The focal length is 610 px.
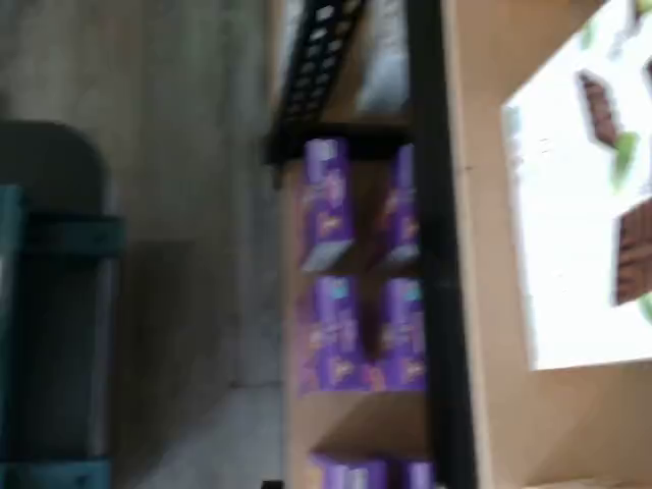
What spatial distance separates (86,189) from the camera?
676 mm

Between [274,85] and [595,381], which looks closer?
[595,381]

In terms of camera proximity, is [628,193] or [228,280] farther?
[228,280]

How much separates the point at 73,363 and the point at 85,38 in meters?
0.687

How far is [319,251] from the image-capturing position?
2.709ft

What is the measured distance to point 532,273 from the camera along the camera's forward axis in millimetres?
307

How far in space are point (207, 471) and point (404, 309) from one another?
1.402 ft

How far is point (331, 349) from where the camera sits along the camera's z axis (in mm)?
747

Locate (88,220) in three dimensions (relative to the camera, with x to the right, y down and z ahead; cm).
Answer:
(-25.7, -3.7, 64.5)

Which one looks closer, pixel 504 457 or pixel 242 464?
pixel 504 457

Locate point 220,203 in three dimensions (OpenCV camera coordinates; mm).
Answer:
(-197, -90, 1059)

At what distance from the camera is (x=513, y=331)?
0.309 metres

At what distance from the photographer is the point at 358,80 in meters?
1.059

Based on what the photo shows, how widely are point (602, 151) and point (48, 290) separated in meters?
0.572

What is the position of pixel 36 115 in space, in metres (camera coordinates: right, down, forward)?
(-0.498, -0.233, 1.033)

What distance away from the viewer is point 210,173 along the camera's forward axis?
106.8cm

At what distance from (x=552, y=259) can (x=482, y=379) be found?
67 mm

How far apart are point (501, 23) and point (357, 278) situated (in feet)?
2.166

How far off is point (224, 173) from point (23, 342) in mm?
516

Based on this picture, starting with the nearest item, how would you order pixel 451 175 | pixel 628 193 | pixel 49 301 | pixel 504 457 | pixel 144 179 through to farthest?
pixel 628 193
pixel 504 457
pixel 451 175
pixel 49 301
pixel 144 179

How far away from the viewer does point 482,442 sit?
29.5cm

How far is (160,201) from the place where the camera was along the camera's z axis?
3.406 feet

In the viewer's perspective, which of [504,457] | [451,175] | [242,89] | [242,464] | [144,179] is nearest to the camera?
[504,457]
